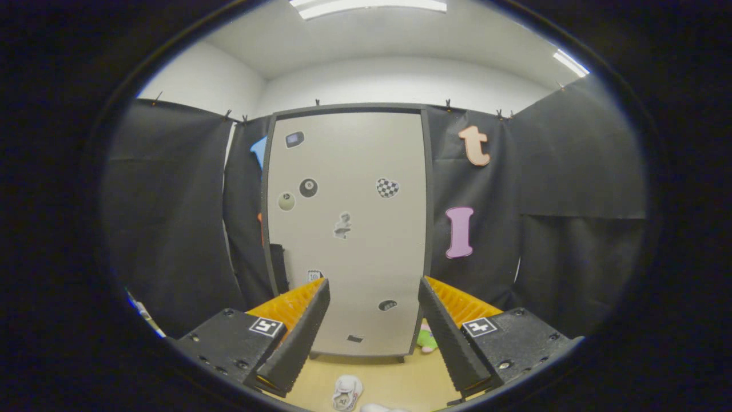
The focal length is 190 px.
How much distance separates the camera from the point at (351, 244) in inches? Format: JSON
=> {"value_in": 15.8}
Depth estimate for the point at (243, 250), please. Answer in inches. Format: JSON
=> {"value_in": 41.0}
What's the distance between the point at (351, 244) and the point at (237, 253) in inches? Format: JSON
=> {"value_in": 44.7}
